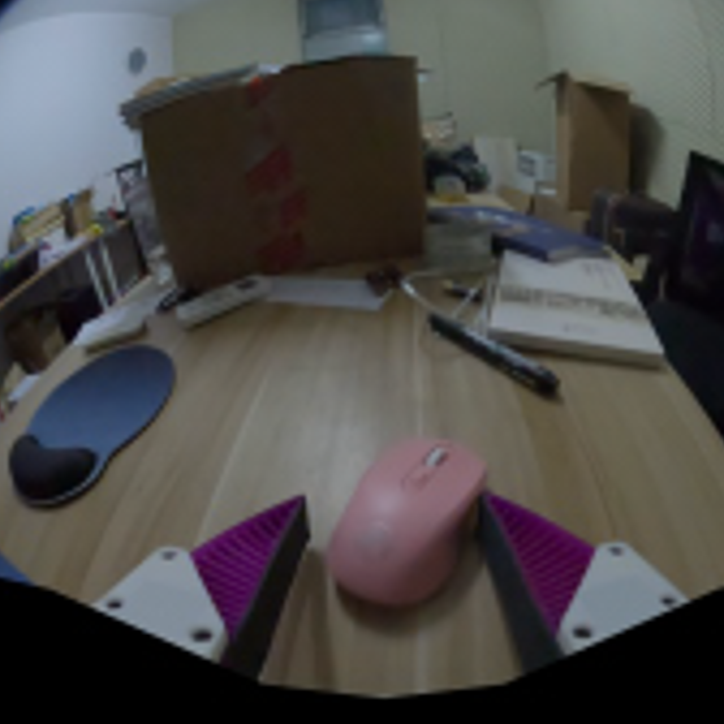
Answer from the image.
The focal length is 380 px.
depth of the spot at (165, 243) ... 522 mm
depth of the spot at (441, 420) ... 262 mm
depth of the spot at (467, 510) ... 164 mm
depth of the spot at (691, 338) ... 734 mm
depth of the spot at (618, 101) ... 1232 mm
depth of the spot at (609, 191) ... 1345 mm
